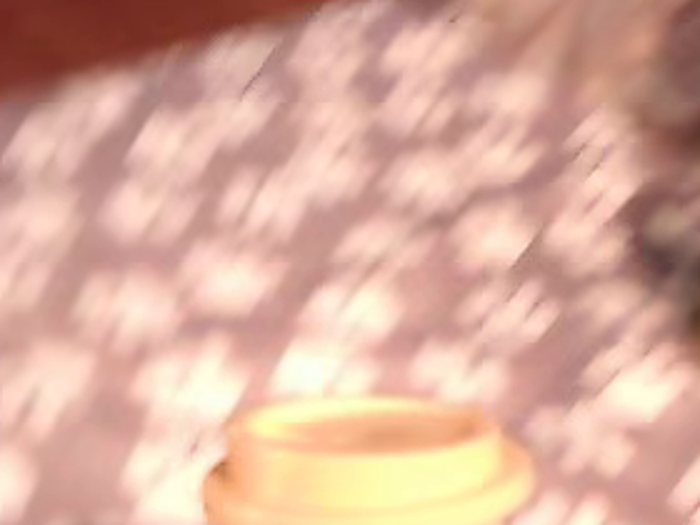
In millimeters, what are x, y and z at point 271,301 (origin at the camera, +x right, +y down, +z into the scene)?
(-27, 13, 387)

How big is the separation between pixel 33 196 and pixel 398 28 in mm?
224

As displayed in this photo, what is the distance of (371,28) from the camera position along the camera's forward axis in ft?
1.835

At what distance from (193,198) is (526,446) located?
15.9 cm

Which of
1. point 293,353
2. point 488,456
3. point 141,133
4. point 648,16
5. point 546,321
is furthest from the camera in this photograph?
point 648,16

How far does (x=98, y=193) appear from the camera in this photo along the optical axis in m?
0.419

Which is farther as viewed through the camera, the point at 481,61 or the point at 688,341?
the point at 481,61

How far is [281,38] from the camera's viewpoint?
1.760 feet

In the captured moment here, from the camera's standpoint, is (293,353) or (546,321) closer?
(293,353)

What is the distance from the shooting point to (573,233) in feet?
1.483

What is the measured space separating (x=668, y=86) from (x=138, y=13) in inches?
12.47

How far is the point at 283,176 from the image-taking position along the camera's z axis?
44.9cm

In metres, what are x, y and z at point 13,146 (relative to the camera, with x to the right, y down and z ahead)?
(-0.127, -0.043, 0.433)

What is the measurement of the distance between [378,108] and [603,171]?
100 millimetres

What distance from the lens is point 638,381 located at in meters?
0.385

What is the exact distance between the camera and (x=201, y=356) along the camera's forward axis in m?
0.359

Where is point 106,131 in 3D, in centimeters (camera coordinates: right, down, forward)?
(-9.6, -5.1, 45.1)

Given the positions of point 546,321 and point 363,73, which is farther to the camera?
point 363,73

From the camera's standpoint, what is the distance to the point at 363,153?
472mm

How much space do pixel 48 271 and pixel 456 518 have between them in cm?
29.7

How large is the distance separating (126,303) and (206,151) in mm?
100

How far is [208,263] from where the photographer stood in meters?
0.398

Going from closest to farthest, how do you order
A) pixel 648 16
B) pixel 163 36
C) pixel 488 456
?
pixel 488 456 → pixel 163 36 → pixel 648 16
